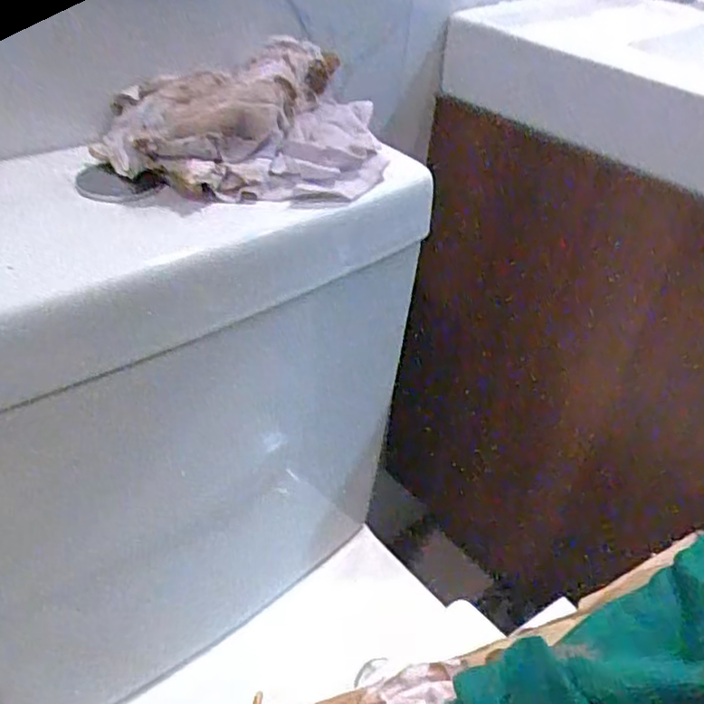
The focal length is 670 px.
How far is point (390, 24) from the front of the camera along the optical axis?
56.7 centimetres

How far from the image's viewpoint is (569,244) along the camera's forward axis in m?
0.546

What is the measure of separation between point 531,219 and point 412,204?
0.420 ft

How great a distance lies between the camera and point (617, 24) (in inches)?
26.99

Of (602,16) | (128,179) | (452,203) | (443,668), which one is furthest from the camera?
(602,16)

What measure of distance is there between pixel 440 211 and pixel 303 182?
0.390 ft

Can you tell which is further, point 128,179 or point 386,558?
point 386,558

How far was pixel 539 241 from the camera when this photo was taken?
54.1 cm

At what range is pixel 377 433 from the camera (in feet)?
2.019

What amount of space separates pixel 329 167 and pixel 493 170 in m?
0.156

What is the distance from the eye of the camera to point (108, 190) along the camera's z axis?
372 millimetres

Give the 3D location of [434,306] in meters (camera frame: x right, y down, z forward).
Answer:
(0.066, -0.037, 0.540)

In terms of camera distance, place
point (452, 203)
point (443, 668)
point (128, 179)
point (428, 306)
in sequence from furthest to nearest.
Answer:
1. point (428, 306)
2. point (452, 203)
3. point (443, 668)
4. point (128, 179)

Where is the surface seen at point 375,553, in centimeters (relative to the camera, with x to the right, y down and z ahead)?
(2.4, 20.5, 68.6)

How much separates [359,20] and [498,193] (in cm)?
17.7

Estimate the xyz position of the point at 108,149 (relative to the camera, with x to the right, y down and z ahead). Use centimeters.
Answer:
(-14.2, -11.8, 39.2)

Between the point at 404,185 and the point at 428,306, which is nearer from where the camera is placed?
the point at 404,185

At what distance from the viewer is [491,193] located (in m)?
0.502

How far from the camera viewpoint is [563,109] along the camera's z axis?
50.4 centimetres

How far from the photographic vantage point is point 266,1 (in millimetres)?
458

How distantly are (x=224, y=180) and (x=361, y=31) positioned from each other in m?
0.253

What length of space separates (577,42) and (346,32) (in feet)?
0.857

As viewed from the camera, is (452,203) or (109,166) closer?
(109,166)
